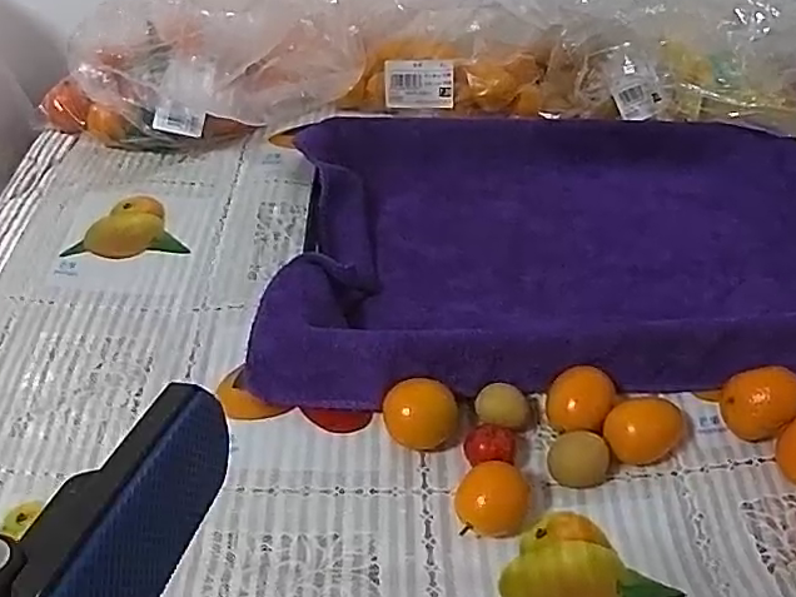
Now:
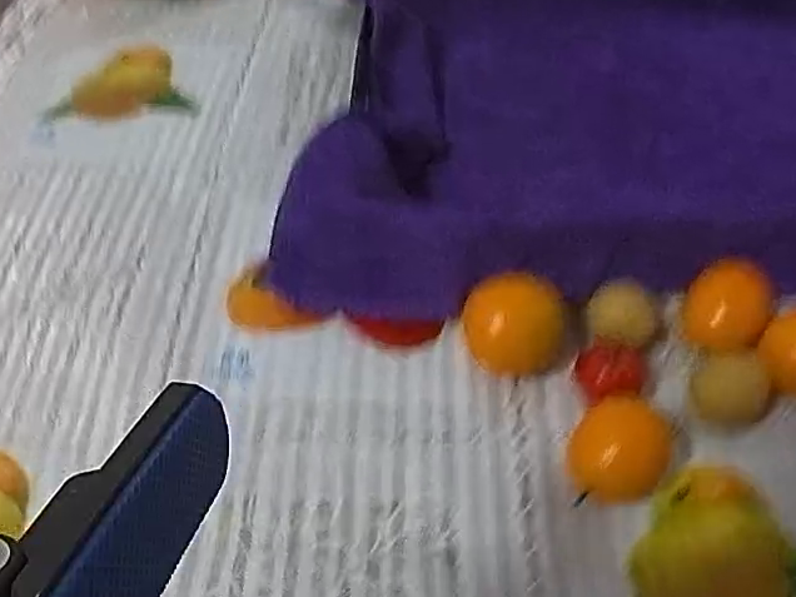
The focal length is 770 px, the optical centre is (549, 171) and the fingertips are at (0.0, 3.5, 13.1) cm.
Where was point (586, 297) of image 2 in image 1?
[475, 394]
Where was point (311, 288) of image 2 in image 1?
[276, 390]
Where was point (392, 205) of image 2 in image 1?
[335, 330]
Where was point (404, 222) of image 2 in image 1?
[344, 342]
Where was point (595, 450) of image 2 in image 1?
[471, 498]
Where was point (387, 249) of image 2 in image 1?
[331, 363]
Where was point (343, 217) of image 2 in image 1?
[298, 338]
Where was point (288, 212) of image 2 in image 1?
[258, 333]
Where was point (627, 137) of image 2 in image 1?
[521, 271]
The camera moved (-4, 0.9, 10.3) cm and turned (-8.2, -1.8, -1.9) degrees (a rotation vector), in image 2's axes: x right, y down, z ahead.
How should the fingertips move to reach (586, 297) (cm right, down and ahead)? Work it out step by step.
Match in image 1: (475, 394)
Lens distortion: small
With the camera's turn undone = (475, 394) rotated by (8.2, 1.8, 1.9) degrees = (496, 276)
Disparity in x = 496 - 586 = -90 px
Pixels from centre = 496 - 549 = -53 px
Depth = (focal length * move right - pixels from centre * move ahead) / disparity = (770 * (-4) - (-53) * 10.3) / (-90) = (-3080 - (-545.9)) / (-90) = -2534.1 / (-90) = 28.2 cm
Right of the camera = (x - centre x) * depth / focal length = (586 - 549) * 28.2 / 770 = 1.4 cm
Down from the camera = (y - centre y) * depth / focal length = (297 - 171) * 28.2 / 770 = 4.6 cm
Offset = (right, down, depth) - fingertips = (1.4, 4.6, 28.2) - (0.0, 3.5, 13.1) = (1.4, 1.1, 15.1) cm
Between the fingers? no
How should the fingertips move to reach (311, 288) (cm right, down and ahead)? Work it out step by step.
Match in image 1: (276, 390)
Lens distortion: too large to triangulate
Estimated depth ≈ 26.6 cm
Right of the camera ≈ -8.6 cm
Down from the camera ≈ 4.2 cm
Offset = (right, down, depth) - fingertips = (-8.6, 4.2, 26.6) - (0.0, 3.5, 13.1) = (-8.6, 0.7, 13.5) cm
Between the fingers? no
